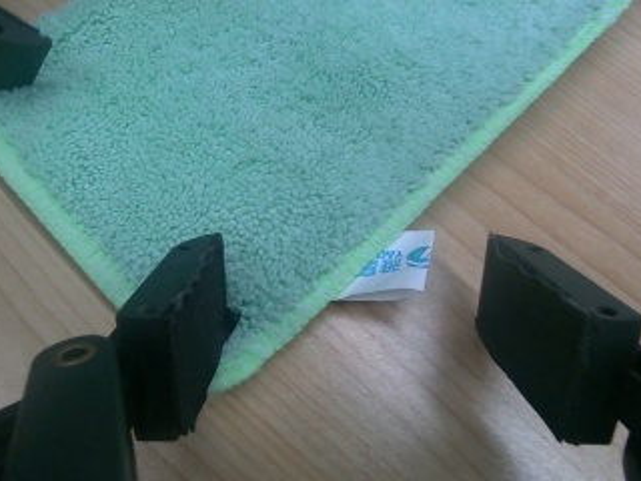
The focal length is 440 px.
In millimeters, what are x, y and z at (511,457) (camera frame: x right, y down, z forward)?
(43, 48, 97)

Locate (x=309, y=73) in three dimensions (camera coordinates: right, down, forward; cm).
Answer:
(-0.3, -4.7, 12.1)

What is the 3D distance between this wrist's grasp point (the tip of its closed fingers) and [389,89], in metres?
0.051

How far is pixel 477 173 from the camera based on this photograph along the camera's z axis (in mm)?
127

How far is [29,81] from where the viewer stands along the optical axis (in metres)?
0.120

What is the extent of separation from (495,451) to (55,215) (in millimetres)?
116

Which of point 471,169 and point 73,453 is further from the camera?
point 471,169

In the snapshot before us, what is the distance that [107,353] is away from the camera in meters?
0.060

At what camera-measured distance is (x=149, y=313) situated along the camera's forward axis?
0.062 m

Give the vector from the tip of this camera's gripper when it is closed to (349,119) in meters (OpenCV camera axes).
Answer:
(0.000, -0.040, 0.001)

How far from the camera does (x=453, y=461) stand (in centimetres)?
9.6

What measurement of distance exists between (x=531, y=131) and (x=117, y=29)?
0.426ft

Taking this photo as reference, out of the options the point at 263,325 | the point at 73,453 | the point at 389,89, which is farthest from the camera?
the point at 389,89

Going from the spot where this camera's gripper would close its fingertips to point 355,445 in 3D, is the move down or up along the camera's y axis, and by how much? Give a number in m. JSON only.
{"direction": "down", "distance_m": 0.037}

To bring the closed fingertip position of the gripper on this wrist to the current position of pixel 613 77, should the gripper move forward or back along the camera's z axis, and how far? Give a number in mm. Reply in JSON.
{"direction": "forward", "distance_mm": 32}

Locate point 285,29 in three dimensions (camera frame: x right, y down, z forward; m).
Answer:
(-0.011, -0.063, 0.130)

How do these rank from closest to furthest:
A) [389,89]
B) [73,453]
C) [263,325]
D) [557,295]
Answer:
[73,453] → [557,295] → [263,325] → [389,89]

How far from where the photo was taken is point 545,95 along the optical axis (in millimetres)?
141

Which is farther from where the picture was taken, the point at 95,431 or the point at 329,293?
the point at 329,293

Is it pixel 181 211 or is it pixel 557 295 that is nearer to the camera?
pixel 557 295

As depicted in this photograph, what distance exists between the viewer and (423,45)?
12.9 cm

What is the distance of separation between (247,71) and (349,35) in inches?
1.29

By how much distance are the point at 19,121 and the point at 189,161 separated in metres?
0.062

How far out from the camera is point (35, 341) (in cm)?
10.4

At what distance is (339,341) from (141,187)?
6.0 centimetres

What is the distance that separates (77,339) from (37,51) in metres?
0.091

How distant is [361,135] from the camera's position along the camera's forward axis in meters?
0.111
